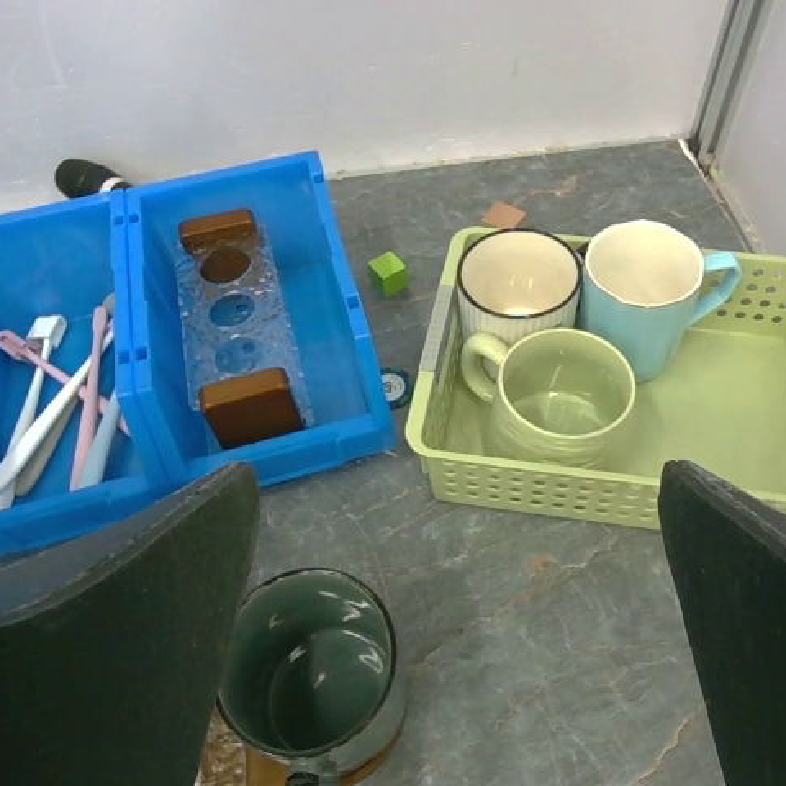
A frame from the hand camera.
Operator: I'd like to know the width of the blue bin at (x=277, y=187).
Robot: 152 mm
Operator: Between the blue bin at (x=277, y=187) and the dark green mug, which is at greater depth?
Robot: the blue bin
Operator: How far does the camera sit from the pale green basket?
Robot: 551 mm
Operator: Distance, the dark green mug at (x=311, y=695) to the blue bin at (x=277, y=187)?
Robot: 383 mm
